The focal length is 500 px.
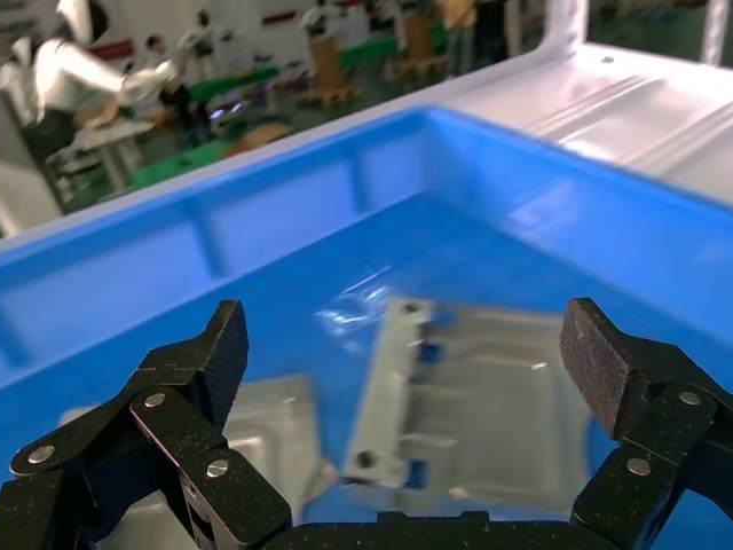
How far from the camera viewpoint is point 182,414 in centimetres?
9.9

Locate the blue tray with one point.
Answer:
(627,228)

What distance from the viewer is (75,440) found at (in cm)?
9.4

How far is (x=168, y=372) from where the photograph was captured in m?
0.115

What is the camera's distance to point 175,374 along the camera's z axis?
0.375 ft
